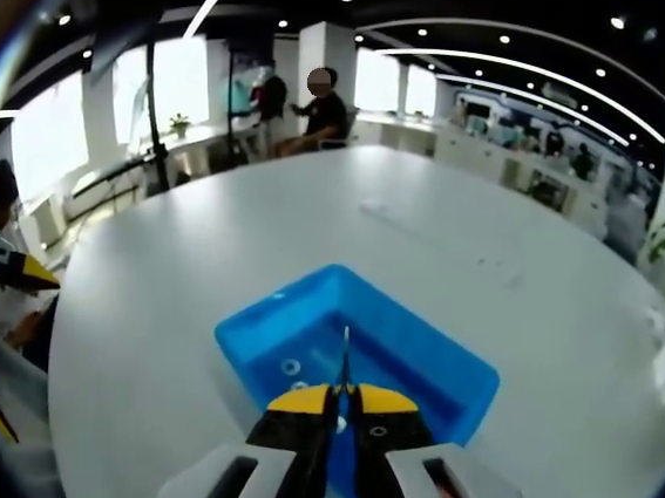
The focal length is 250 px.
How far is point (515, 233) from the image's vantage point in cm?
40.9

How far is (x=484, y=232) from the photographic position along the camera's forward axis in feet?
1.31

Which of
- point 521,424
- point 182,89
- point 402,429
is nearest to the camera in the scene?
point 402,429

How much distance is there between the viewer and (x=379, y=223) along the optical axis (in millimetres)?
405

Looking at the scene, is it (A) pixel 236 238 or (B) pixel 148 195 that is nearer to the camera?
(A) pixel 236 238

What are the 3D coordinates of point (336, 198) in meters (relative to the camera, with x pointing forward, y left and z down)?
(0.487, -0.007, -0.100)

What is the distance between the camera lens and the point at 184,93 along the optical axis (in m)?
2.53

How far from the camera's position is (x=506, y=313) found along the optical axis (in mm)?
236

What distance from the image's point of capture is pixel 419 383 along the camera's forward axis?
0.565 feet

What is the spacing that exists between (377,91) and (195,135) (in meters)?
3.60

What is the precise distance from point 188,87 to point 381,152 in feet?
11.10

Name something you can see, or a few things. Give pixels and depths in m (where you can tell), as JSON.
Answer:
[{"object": "blue container", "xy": [433, 368], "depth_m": 0.164}, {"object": "tweezers", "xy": [345, 352]}]

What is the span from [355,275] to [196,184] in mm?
590

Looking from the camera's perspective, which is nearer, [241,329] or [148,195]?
[241,329]

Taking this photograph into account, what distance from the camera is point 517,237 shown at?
0.40 metres

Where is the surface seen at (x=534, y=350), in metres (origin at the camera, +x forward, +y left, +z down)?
(0.187, -0.220, 0.108)

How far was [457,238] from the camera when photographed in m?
0.38

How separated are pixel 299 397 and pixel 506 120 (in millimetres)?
5671
